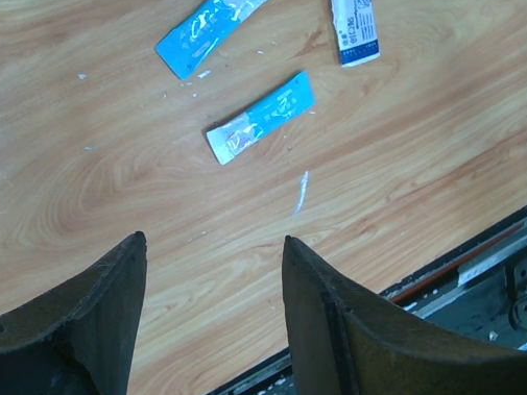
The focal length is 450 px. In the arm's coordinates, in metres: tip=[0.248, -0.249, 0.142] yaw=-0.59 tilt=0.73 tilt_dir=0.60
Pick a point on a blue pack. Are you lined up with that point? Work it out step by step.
Blue pack: at (194, 38)
Spot straight below the gripper: (143, 174)
Gap right in the image ≈ 0.030 m
Gap up in the image ≈ 0.080 m
Image right, in the arm's axes = (cos(yaw), sin(yaw)) = (cos(-0.59), sin(-0.59)) = (0.831, -0.556)
Image up, in the arm's axes = (-sin(yaw), cos(yaw)) = (0.556, 0.831)
Move = gap right · image right + gap up · image up = 0.030 · (0.831, -0.556) + 0.080 · (0.556, 0.831) = (0.069, 0.050) m
Goal = tip + move = (0.248, -0.249) + (0.069, 0.050) = (0.317, -0.199) m
Length of the move = √(0.069² + 0.050²) = 0.085 m
Lined up (within 0.02 m)? 0.085 ≥ 0.02, so no
